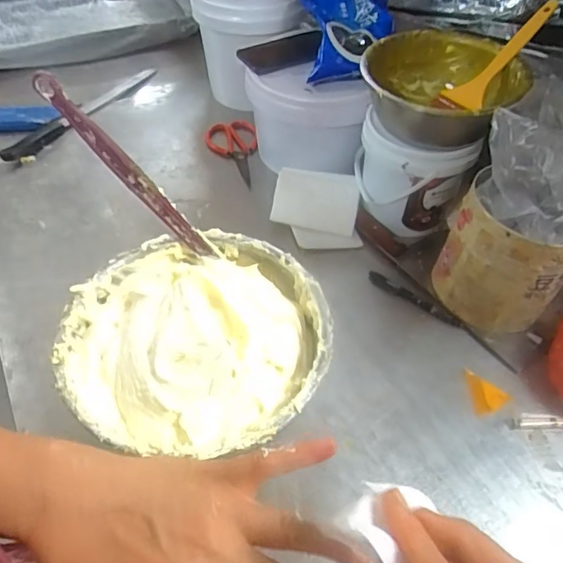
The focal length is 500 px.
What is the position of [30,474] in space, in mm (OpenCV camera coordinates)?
(-130, 100, 259)

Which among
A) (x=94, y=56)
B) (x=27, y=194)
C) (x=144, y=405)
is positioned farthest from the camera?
(x=94, y=56)

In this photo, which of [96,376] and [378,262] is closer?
[96,376]

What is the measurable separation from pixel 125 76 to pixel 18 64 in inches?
9.10

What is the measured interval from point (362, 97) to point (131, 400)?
0.523 m

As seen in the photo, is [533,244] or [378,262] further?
[378,262]

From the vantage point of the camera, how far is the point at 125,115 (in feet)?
3.316

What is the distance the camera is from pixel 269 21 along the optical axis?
870 millimetres

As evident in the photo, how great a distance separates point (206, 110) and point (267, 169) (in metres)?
0.235

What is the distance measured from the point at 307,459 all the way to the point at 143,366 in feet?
0.823

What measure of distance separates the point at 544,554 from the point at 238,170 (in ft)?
2.244

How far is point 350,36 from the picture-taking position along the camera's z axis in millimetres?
735

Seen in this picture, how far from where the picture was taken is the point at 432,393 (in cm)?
59.9

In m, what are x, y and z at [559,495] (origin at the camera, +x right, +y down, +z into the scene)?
(0.289, 0.222, 0.521)

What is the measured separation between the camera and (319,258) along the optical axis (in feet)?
2.433

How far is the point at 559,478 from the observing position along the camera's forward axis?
1.742 ft

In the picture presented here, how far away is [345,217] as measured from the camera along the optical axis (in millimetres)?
762

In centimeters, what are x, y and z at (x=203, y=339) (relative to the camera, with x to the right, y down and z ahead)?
(-7.6, 5.6, 48.7)

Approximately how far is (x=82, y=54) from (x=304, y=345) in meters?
0.974

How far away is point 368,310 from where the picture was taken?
68.1cm

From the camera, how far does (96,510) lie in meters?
0.252

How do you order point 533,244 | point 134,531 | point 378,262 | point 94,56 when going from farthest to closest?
point 94,56 → point 378,262 → point 533,244 → point 134,531

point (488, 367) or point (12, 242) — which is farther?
point (12, 242)
